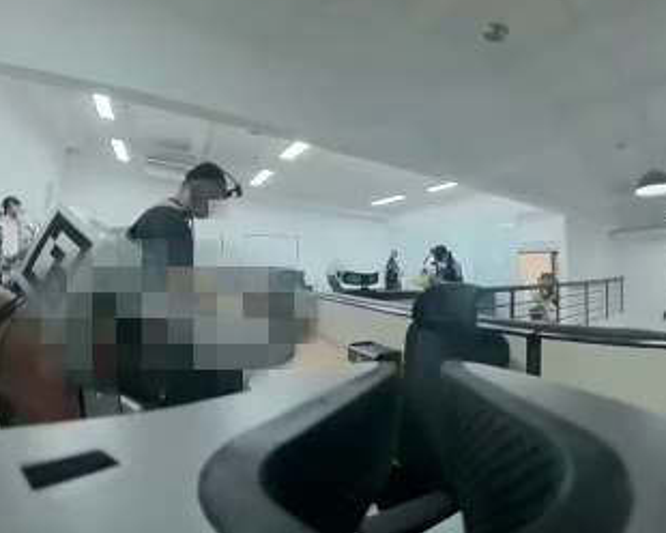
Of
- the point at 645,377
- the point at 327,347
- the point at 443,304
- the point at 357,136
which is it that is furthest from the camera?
the point at 357,136

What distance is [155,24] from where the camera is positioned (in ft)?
6.076

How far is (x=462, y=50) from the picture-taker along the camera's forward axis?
104.05 inches

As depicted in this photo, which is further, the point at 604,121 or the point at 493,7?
the point at 604,121

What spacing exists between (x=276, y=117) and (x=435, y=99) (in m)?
1.547

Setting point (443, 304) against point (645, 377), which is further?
point (443, 304)

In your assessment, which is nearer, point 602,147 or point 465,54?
point 465,54

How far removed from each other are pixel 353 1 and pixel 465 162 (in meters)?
1.930

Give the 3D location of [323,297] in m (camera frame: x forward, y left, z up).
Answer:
(2.151, 0.064, -0.202)

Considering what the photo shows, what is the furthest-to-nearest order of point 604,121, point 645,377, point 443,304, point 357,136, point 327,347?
point 604,121, point 357,136, point 327,347, point 443,304, point 645,377

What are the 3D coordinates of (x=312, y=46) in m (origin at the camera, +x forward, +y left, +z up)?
(2.252, 0.245, 1.728)

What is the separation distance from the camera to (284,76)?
7.329ft

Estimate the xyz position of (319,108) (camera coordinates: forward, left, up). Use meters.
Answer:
(2.374, 0.152, 1.221)

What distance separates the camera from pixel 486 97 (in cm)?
288.8

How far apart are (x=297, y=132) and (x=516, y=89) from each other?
8.808ft

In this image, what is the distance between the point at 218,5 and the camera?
1.955 m

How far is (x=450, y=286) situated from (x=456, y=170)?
233.6 centimetres

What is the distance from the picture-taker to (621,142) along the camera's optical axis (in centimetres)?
323.8

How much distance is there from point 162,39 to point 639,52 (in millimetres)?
4403

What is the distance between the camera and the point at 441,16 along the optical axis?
2274 mm

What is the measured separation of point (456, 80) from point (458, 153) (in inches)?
30.39

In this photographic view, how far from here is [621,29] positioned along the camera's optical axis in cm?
172.6

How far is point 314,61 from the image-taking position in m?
2.281
